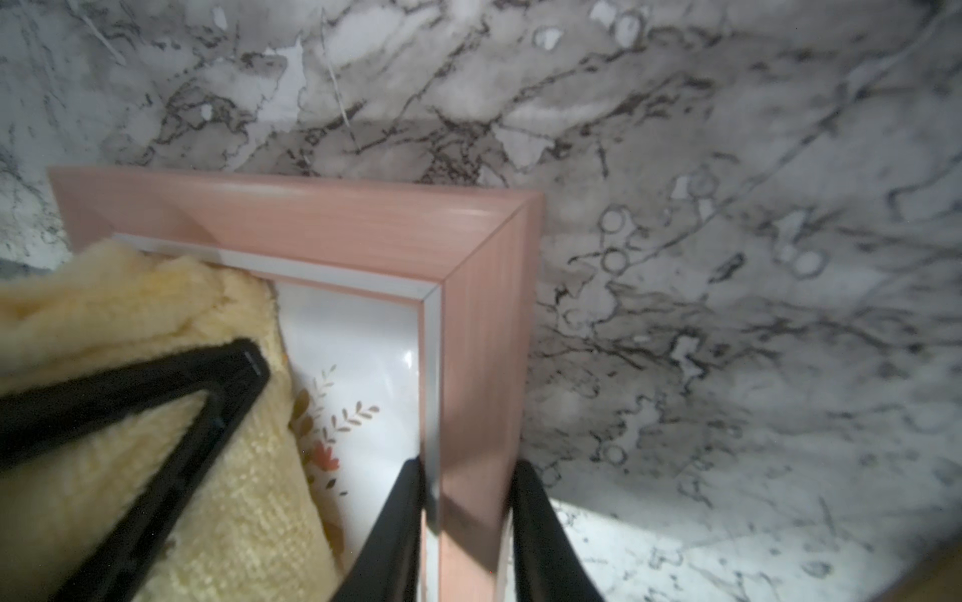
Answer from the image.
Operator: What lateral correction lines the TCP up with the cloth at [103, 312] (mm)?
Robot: Around 78 millimetres to the left.
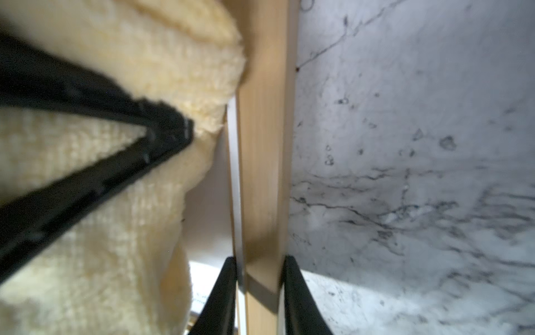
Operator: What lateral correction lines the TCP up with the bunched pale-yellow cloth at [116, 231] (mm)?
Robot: Around 43 millimetres to the left.
